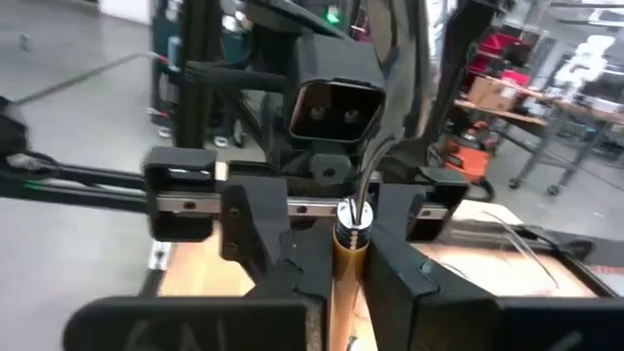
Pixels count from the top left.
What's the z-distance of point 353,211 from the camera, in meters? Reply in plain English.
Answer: From the viewpoint of this photo, point 353,211 is 0.089 meters away.
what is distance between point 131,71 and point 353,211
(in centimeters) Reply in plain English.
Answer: distance from point 131,71 to point 353,211 is roughly 430.3 centimeters
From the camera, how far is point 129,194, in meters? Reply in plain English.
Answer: From the lens, point 129,194 is about 0.462 meters away.
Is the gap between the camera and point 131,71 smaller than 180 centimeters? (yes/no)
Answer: No.
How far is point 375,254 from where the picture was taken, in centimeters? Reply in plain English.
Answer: Point 375,254 lies at roughly 8.1 centimeters from the camera.
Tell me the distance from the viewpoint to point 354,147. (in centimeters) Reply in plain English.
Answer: The camera sees point 354,147 at a depth of 18.0 centimeters.
